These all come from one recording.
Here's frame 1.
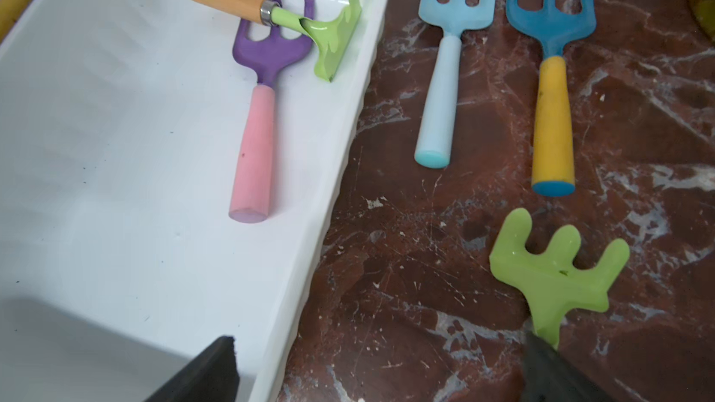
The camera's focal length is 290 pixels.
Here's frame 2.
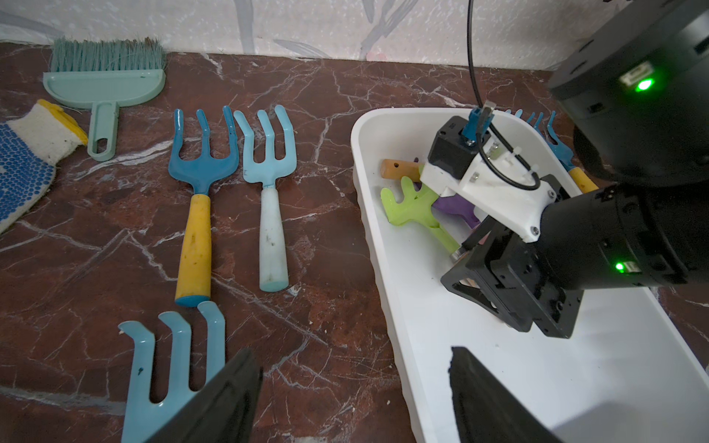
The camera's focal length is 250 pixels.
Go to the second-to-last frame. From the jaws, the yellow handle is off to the right as seen in the photo.
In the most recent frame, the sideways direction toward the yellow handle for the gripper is left.
